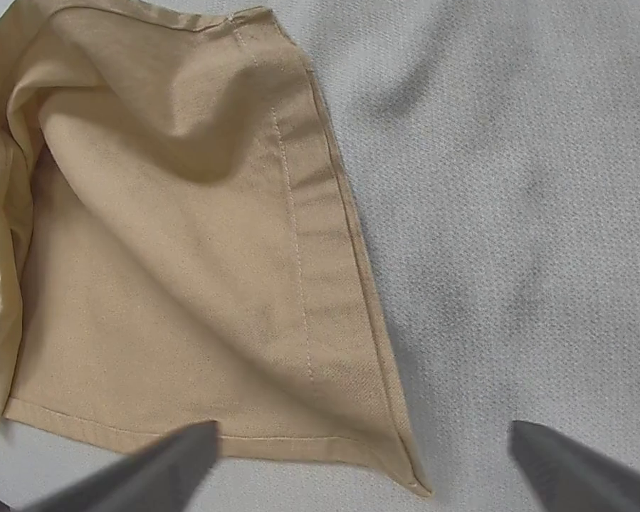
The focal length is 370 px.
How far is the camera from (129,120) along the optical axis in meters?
0.152

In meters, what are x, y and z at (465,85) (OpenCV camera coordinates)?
(0.056, -0.067, 0.129)

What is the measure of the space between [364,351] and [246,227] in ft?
0.221

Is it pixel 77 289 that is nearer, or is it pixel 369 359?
pixel 369 359

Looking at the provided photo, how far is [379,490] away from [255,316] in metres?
0.085

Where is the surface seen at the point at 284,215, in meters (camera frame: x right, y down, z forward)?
(-0.014, -0.016, 0.145)

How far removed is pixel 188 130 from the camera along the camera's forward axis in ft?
0.477

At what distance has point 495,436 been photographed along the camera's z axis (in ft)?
0.396

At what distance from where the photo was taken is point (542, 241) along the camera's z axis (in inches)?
4.68

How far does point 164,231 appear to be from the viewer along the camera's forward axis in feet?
0.479

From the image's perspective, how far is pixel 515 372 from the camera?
0.392ft

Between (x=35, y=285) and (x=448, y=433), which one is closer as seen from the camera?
(x=448, y=433)

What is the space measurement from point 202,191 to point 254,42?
2.84 inches

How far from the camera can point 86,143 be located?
5.96 inches

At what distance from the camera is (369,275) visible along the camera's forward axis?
0.131m

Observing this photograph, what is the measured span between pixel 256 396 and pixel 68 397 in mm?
122

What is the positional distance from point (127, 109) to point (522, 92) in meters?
0.169

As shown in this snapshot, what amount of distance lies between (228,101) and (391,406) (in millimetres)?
133

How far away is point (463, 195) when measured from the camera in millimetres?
129

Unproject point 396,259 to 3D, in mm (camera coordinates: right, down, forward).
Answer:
(28, 1, 135)

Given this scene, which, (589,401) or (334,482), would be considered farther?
(334,482)
